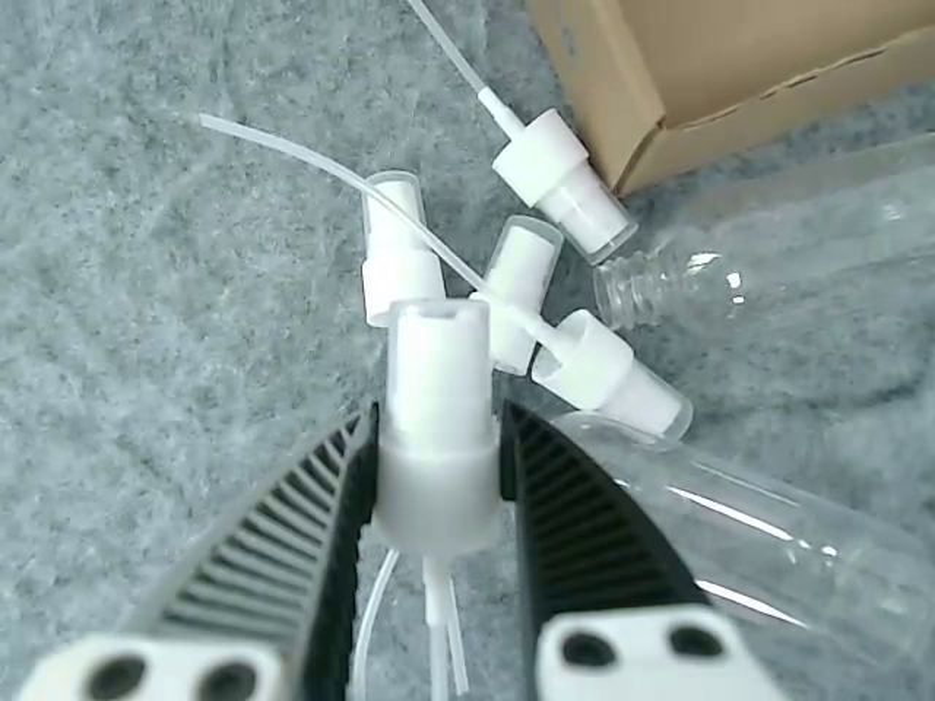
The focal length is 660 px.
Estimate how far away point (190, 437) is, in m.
0.187
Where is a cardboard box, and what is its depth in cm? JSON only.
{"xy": [677, 83], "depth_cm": 18.5}
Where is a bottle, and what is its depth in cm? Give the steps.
Position in the image: (815, 241)
Endpoints: (757, 183), (789, 326)
Apparent size = sqrt((789 - 757)**2 + (326 - 183)**2) = 147 px
True size ~ 4.0 cm
Depth = focal length * true size / apparent size = 660 * 4.0 / 147 = 18.0 cm
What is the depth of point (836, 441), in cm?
17.5
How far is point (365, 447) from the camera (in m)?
0.122
